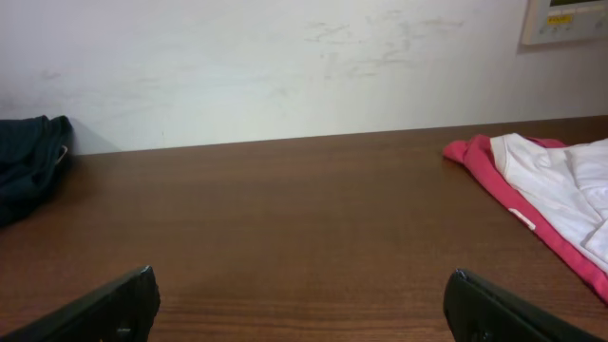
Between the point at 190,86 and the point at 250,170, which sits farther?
the point at 190,86

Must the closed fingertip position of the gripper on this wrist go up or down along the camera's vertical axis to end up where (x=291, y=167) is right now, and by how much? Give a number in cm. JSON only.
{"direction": "up", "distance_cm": 3.9}

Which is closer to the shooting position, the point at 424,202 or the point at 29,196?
the point at 424,202

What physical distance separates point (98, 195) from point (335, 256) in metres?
0.422

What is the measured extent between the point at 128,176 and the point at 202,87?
0.216m

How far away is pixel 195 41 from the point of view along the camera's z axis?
0.559 meters

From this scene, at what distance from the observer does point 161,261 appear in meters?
0.360

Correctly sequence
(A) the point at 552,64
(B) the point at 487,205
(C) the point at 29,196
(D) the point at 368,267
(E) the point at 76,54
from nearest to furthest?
(D) the point at 368,267 → (B) the point at 487,205 → (C) the point at 29,196 → (A) the point at 552,64 → (E) the point at 76,54

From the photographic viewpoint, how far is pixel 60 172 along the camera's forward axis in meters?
0.549

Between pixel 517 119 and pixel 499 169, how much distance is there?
242 mm

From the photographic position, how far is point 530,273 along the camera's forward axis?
0.288 meters

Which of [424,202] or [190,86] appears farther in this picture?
[190,86]

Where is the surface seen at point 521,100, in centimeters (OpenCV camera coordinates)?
(40.6, -12.9, 56.4)

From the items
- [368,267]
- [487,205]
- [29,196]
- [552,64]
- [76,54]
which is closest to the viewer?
[368,267]

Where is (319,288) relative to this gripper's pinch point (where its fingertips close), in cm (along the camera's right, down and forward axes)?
(1.8, 8.1, 20.6)

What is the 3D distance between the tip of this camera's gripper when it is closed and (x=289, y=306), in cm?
21.3

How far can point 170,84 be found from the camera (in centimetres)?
60.0

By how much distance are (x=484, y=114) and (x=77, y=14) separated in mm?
770

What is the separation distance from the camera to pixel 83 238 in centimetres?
41.4

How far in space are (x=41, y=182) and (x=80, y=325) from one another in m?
0.557

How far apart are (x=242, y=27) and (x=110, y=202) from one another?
1.211 feet

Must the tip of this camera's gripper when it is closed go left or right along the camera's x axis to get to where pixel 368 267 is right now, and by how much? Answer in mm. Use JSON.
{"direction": "right", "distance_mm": 69}

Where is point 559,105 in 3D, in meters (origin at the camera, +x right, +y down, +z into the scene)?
(0.477, -0.119, 0.565)

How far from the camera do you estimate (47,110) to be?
0.646 m

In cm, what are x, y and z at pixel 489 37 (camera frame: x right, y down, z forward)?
(31.7, -22.3, 51.5)

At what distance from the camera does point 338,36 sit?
1.768 feet

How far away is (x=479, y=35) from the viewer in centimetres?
51.5
